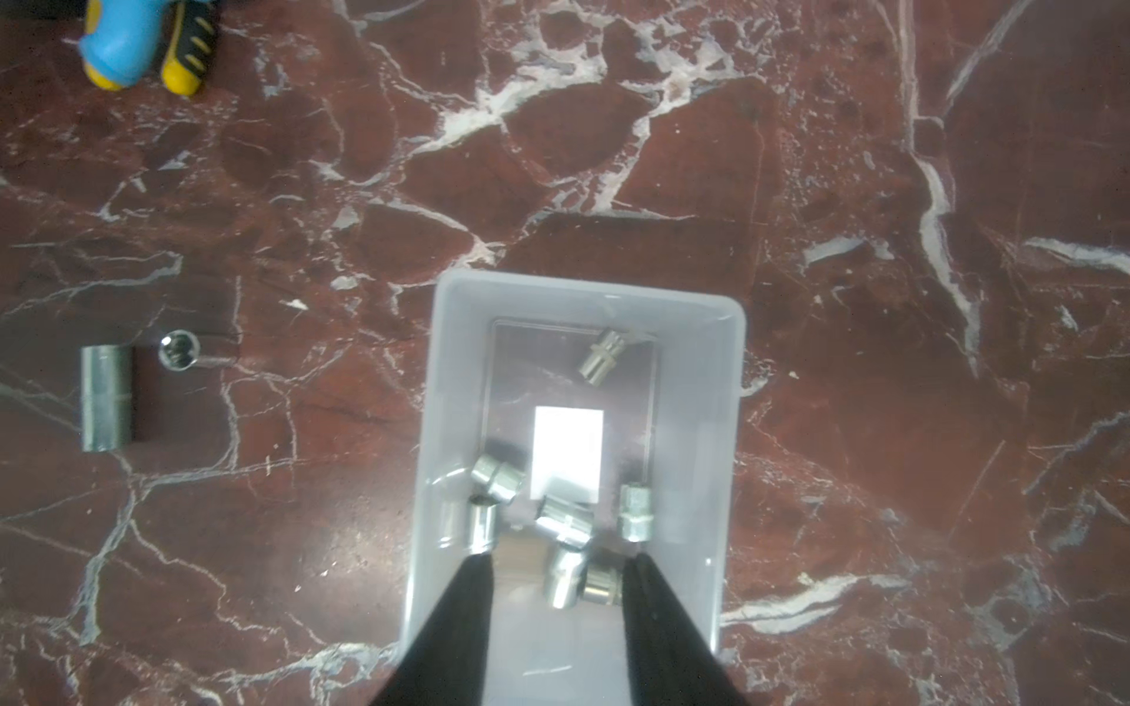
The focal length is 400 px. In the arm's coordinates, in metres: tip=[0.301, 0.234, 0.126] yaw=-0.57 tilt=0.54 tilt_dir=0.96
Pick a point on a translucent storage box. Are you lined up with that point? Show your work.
Translucent storage box: pixel (515, 327)
Spot straight below the gripper: (551, 470)
Error right in the picture ≈ -0.020 m
Error up in the picture ≈ 0.069 m
Picture right, in the arm's axes = (cos(yaw), sin(yaw)) = (cos(-0.57), sin(-0.57)) = (0.842, -0.540)
Picture up, in the arm's axes = (-sin(yaw), cos(yaw)) = (0.540, 0.842)
Move = error right * picture right + error up * picture up = -0.020 * (0.842, -0.540) + 0.069 * (0.540, 0.842) = (0.020, 0.069) m
Goal = tip + move = (0.301, 0.234) + (0.020, 0.069) = (0.321, 0.303) m
Distance to move = sqrt(0.020^2 + 0.069^2) = 0.072 m
Lined up (within 0.02 m)? 0.072 >= 0.02, so no
